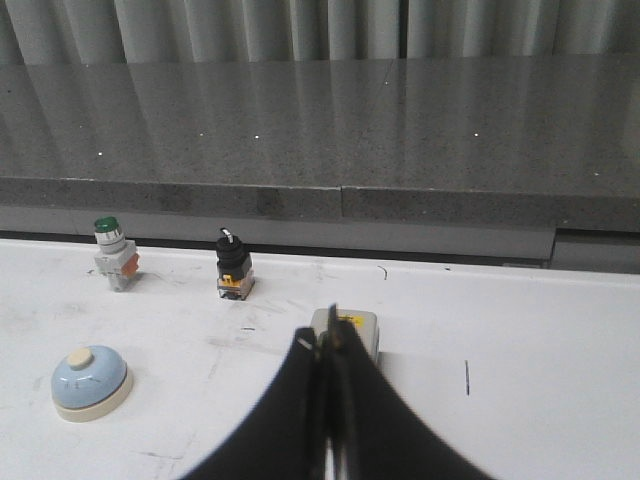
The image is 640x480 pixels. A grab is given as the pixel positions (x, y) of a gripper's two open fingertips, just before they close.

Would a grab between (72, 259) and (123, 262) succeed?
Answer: No

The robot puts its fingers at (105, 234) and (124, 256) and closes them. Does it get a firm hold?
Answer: Yes

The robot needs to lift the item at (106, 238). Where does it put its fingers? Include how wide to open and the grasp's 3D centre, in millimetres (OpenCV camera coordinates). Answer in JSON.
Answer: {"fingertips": [[90, 243], [138, 247]], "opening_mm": 58, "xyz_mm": [-220, 18, 537]}

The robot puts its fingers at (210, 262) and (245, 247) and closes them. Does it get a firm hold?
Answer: Yes

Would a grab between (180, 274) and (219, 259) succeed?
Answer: No

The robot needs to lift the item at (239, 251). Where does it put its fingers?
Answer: [[210, 251], [253, 262]]

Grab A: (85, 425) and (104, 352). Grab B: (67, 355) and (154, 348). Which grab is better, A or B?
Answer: A

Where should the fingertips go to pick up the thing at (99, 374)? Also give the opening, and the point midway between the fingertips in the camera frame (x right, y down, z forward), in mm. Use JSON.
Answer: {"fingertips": [[40, 412], [140, 363]], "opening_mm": 81, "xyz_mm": [-188, 133, 416]}

